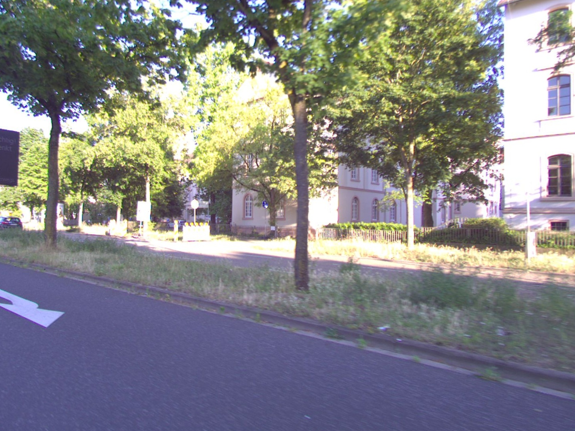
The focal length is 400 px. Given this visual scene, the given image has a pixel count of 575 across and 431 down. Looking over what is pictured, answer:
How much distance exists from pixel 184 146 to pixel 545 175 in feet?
89.8

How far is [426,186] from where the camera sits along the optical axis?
1859 centimetres

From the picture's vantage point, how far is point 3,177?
18342mm

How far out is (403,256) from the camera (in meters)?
17.2

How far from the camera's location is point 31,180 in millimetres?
52999

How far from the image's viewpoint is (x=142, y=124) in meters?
35.5

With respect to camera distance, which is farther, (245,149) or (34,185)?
(34,185)

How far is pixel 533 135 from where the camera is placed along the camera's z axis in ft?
74.9

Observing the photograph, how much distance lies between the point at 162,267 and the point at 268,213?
2620 cm

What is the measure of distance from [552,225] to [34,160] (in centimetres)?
6007

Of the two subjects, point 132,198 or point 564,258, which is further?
point 132,198

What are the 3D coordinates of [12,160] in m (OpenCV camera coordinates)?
(-13.60, -2.62, 18.67)

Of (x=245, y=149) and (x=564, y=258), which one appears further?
(x=245, y=149)

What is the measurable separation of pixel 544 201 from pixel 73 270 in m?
23.1

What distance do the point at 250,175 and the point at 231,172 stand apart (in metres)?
2.49

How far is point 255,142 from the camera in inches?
1230

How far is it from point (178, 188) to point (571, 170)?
4079 centimetres

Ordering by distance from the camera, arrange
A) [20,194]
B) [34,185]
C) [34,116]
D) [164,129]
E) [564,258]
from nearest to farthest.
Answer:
[34,116], [564,258], [164,129], [34,185], [20,194]

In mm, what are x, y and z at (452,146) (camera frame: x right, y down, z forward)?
(7104, -2926, 17948)

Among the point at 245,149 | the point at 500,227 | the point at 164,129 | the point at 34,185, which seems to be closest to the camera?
the point at 500,227

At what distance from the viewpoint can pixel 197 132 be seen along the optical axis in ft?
128

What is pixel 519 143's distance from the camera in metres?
23.3

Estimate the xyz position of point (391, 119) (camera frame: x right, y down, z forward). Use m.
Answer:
(4.40, -3.95, 17.31)
